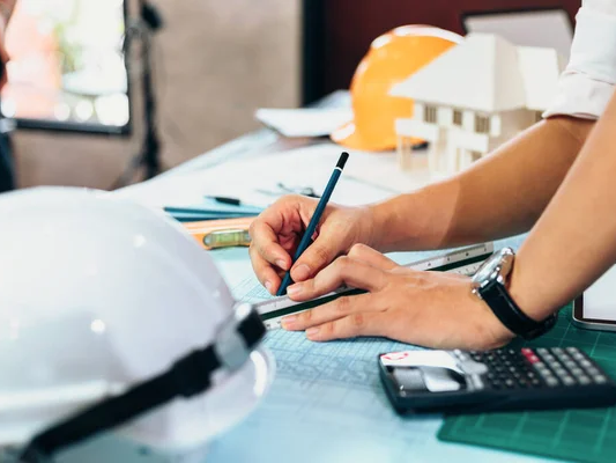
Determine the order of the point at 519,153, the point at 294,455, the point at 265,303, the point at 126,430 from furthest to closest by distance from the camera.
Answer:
the point at 519,153
the point at 265,303
the point at 294,455
the point at 126,430

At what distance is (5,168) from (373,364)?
6.26 ft

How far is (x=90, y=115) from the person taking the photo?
348 cm

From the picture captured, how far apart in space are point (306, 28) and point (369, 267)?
227cm

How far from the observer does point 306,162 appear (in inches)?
60.1

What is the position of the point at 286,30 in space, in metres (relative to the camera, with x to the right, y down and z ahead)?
(-0.09, -0.80, 2.95)

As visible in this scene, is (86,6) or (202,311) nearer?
(202,311)

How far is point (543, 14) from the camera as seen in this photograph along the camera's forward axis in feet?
6.10

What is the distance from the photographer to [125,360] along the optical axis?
46 cm

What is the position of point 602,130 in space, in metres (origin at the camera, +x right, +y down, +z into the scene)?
(0.26, -0.09, 0.65)

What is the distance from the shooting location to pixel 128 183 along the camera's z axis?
11.0 feet

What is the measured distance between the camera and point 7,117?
3550 mm

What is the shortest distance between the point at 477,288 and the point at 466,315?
0.03m

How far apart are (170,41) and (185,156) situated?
0.50 meters

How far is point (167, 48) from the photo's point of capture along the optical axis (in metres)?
3.17

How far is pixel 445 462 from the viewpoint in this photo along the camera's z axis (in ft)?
1.83

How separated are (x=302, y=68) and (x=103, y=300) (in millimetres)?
2591

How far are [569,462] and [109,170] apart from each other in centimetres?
316

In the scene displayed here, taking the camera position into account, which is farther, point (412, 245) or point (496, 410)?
point (412, 245)

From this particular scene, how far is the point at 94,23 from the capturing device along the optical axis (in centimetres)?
334

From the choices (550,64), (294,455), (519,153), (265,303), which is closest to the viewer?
(294,455)

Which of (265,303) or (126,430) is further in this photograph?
(265,303)

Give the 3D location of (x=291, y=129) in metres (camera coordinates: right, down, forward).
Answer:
(-0.04, -0.25, 1.79)
